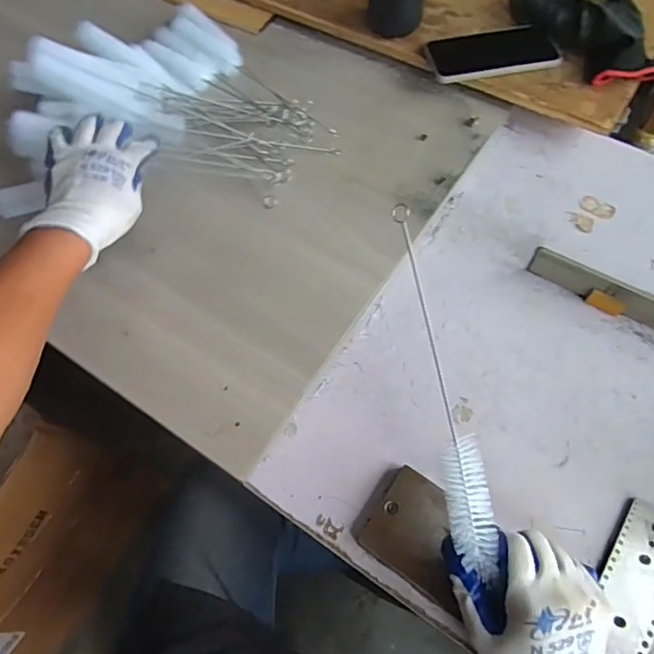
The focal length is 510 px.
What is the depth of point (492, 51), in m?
0.649
